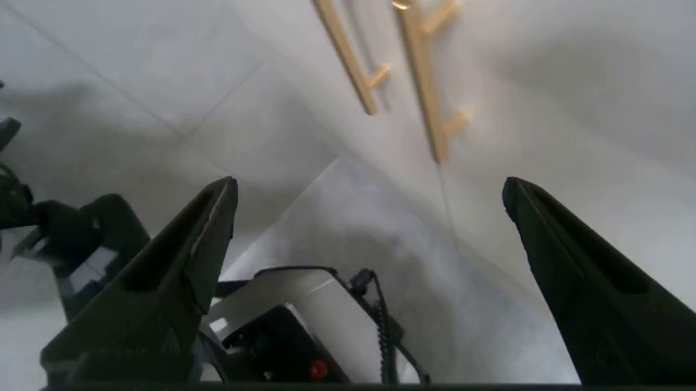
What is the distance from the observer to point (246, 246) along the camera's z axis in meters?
1.27

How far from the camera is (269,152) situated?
3.423ft

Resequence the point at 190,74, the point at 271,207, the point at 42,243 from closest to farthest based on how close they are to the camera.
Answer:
the point at 42,243 < the point at 190,74 < the point at 271,207

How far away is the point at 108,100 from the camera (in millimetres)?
676

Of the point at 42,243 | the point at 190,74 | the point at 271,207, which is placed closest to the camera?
the point at 42,243

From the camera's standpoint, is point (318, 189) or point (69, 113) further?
point (318, 189)

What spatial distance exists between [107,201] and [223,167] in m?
0.36

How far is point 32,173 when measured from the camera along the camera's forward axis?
67.1cm

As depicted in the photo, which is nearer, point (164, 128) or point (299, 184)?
point (164, 128)

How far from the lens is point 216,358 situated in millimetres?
598

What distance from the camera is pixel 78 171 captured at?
0.73 m

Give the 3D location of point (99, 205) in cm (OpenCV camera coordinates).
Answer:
(-44.2, 1.8, 62.7)

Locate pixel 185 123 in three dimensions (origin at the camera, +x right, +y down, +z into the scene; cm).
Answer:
(-37.2, -16.8, 81.3)

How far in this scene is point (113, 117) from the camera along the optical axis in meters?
0.70

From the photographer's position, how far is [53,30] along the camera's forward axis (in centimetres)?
55.8

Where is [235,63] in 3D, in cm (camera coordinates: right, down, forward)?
(-25.0, -30.0, 79.4)

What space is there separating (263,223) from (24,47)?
0.80 m

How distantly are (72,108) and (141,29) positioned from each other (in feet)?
0.64

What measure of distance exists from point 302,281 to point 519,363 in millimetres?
522

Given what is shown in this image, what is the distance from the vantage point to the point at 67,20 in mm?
559

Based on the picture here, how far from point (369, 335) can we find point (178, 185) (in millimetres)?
607

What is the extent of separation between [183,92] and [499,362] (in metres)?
0.93

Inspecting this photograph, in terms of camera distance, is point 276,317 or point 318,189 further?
point 318,189
